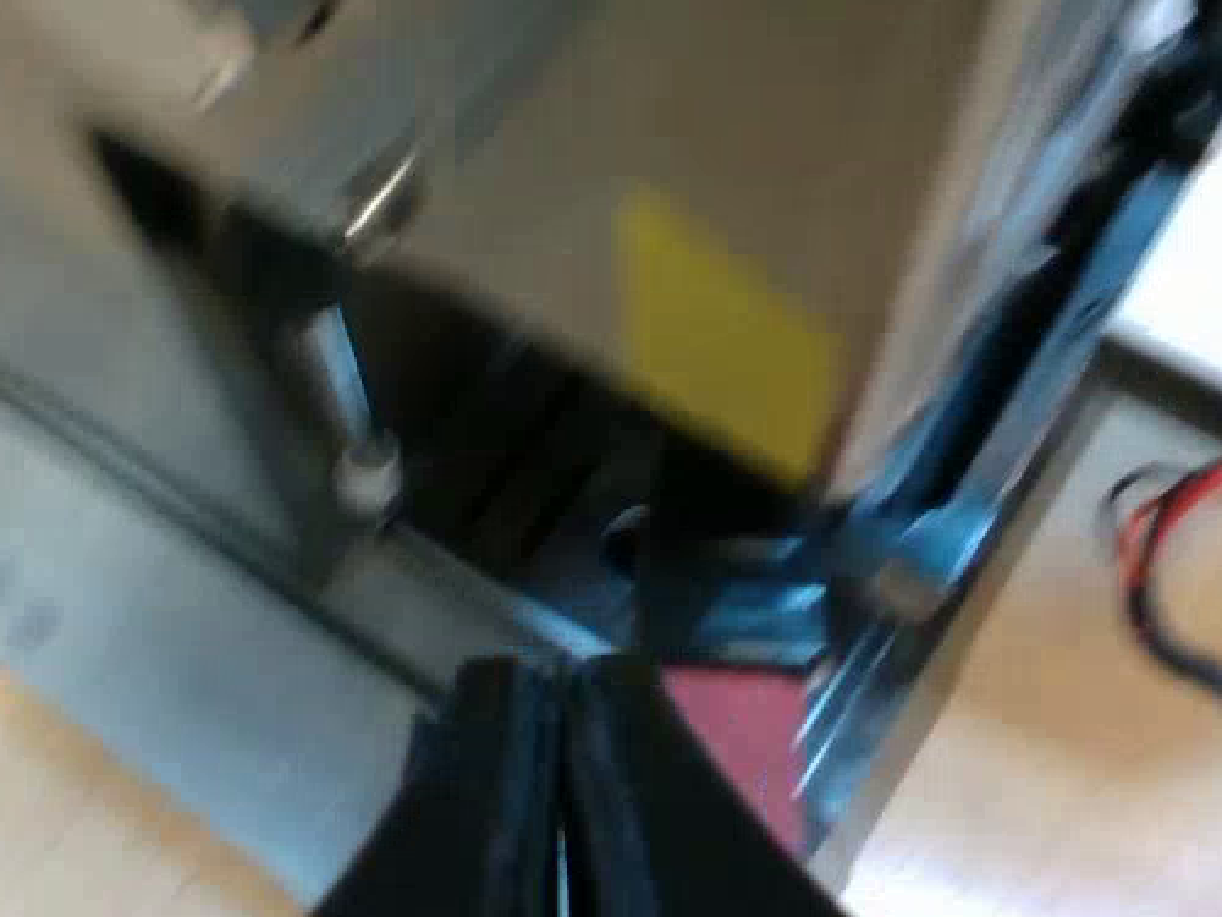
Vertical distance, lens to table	0.382 m
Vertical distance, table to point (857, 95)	0.288 m
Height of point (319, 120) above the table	0.242 m
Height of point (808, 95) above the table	0.285 m
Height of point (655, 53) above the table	0.282 m
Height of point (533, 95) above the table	0.267 m
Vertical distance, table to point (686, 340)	0.238 m
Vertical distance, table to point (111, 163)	0.191 m
